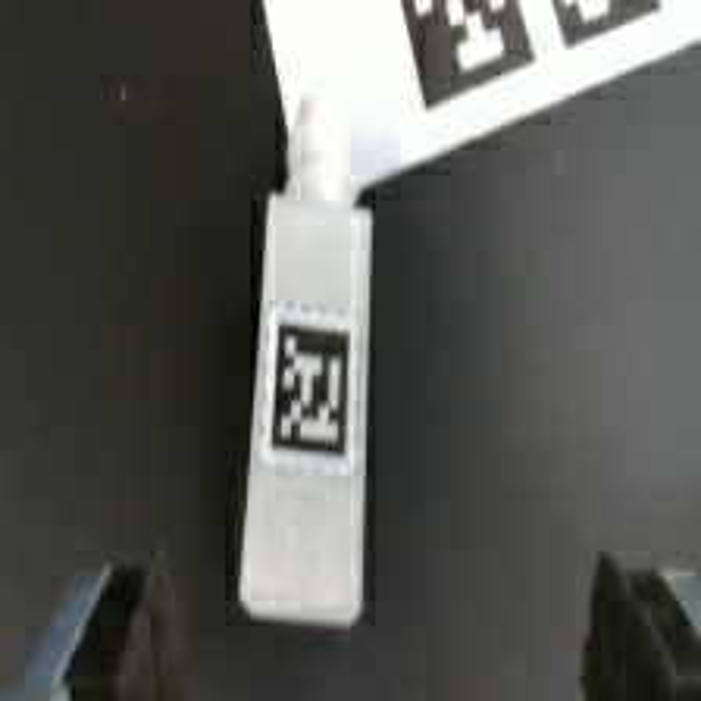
The point at (223, 420) sits 15.9 cm from the camera.
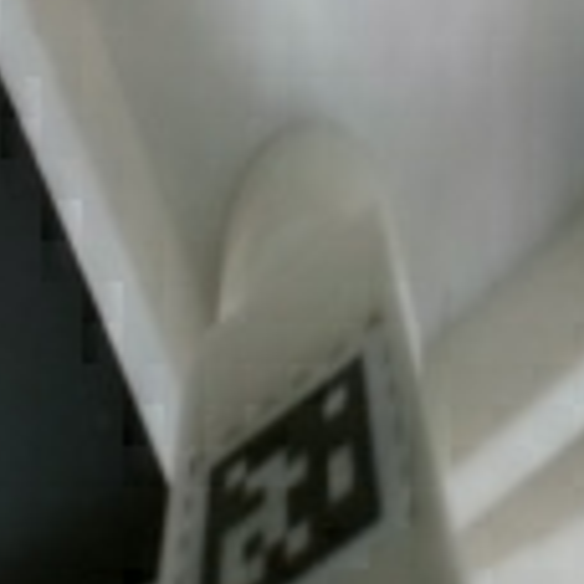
The point at (417, 130) sits 14.5 cm from the camera.
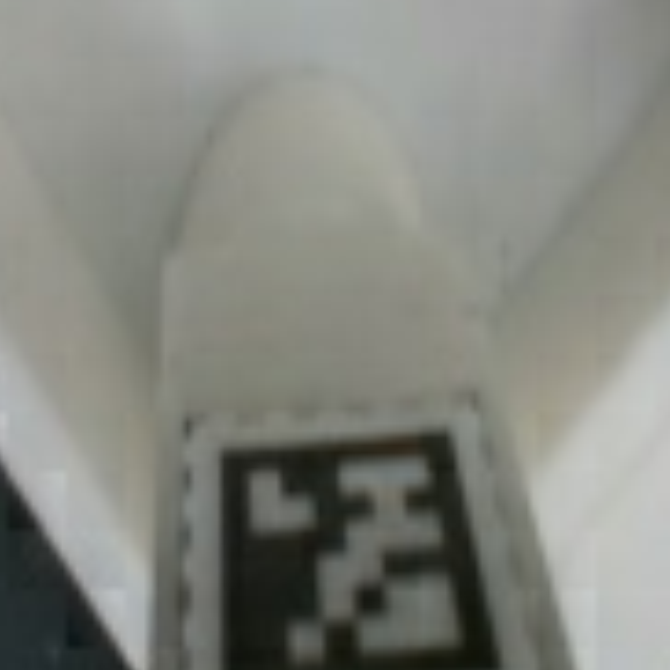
The point at (651, 445) sits 13.1 cm from the camera.
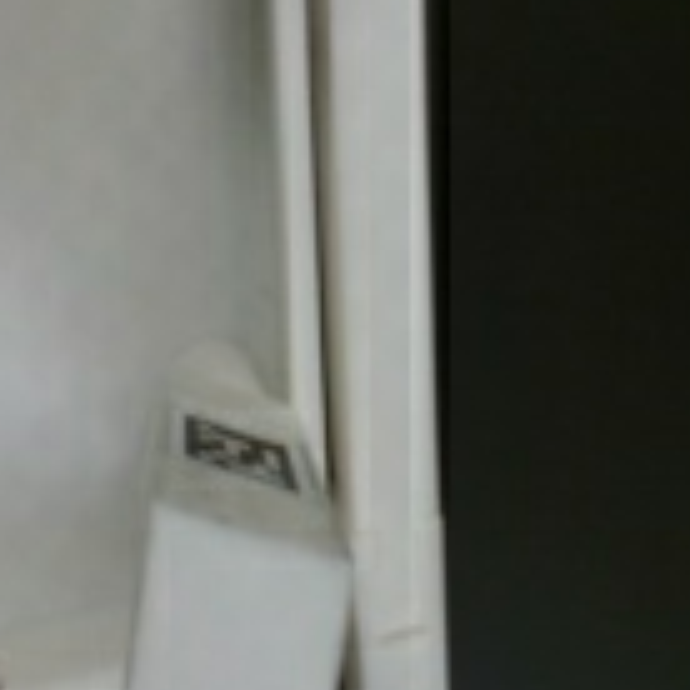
The point at (272, 247) sits 19.7 cm from the camera.
